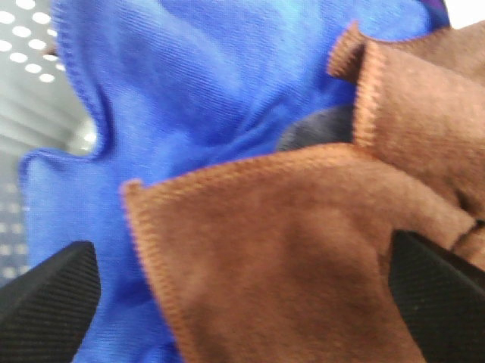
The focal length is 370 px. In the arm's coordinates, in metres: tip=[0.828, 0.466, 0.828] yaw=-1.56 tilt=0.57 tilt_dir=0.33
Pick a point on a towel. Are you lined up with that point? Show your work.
Towel: at (303, 250)
Spot straight below the gripper: (240, 263)
Gap right in the picture ≈ 0.020 m
Gap up in the picture ≈ 0.005 m
Picture right, in the arm's axes = (cos(yaw), sin(yaw)) = (cos(-1.56), sin(-1.56)) = (0.011, -1.000)
Picture up, in the arm's axes = (-sin(yaw), cos(yaw)) = (1.000, 0.011)
Move = gap right · picture right + gap up · picture up = 0.020 · (0.011, -1.000) + 0.005 · (1.000, 0.011) = (0.005, -0.020) m
Target = tip + move = (0.828, 0.466) + (0.005, -0.020) = (0.833, 0.446) m
Length of the move = √(0.005² + (-0.020)²) = 0.021 m
Lined up (within 0.02 m)? 0.021 ≥ 0.02, so no
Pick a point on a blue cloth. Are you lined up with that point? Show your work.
Blue cloth: at (213, 84)
Spot straight below the gripper: (240, 263)
Gap right in the picture ≈ -0.020 m
Gap up in the picture ≈ 0.076 m
Picture right, in the arm's axes = (cos(yaw), sin(yaw)) = (cos(-1.56), sin(-1.56)) = (0.011, -1.000)
Picture up, in the arm's axes = (-sin(yaw), cos(yaw)) = (1.000, 0.011)
Move = gap right · picture right + gap up · picture up = -0.020 · (0.011, -1.000) + 0.076 · (1.000, 0.011) = (0.076, 0.021) m
Target = tip + move = (0.828, 0.466) + (0.076, 0.021) = (0.904, 0.487) m
Length of the move = √(0.076² + 0.021²) = 0.079 m
Lined up (within 0.02 m)? 0.079 ≥ 0.02, so no
